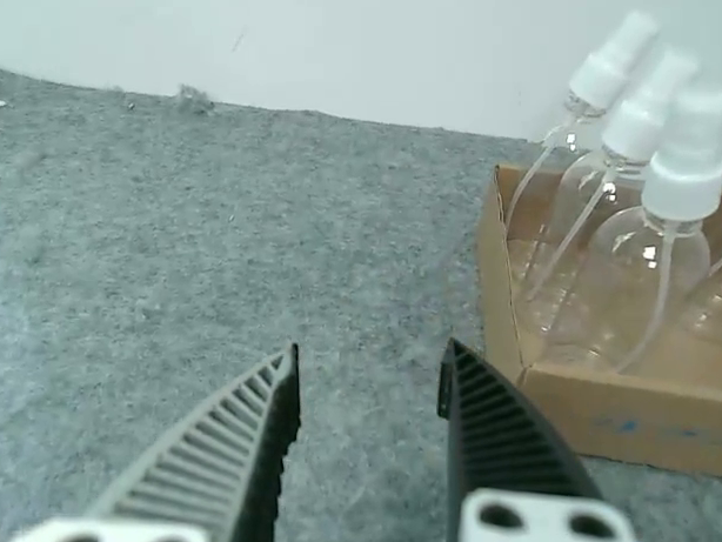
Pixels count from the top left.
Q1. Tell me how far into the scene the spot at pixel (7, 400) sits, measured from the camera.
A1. 25.7 cm

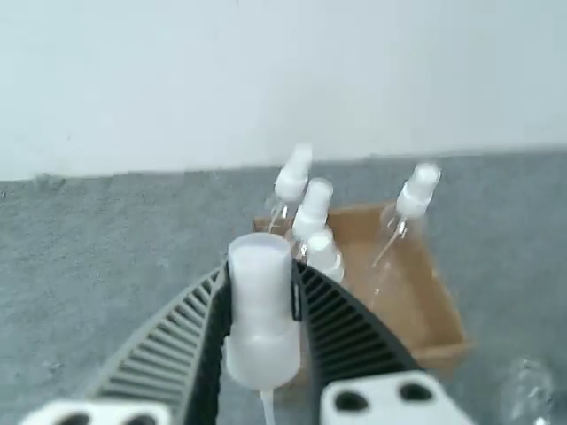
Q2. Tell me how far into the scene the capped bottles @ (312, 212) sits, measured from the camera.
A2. 29.3 cm

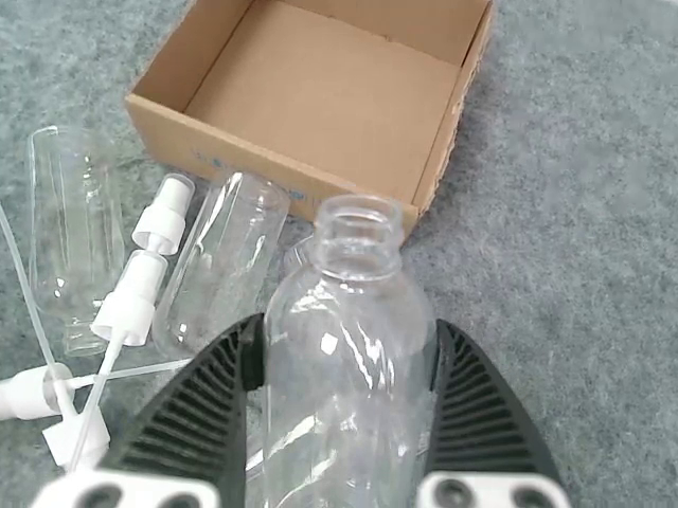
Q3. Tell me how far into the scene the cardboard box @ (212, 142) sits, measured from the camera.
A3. 24.8 cm

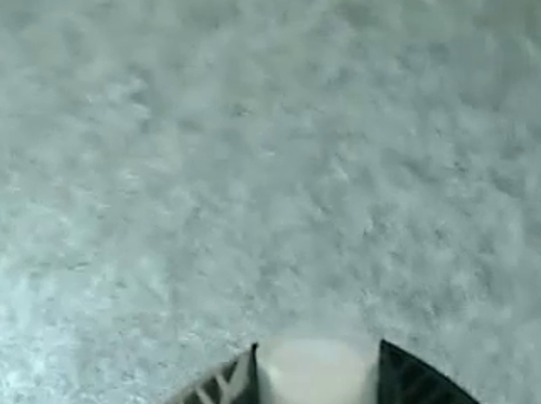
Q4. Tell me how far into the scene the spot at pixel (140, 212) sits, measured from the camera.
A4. 27.5 cm

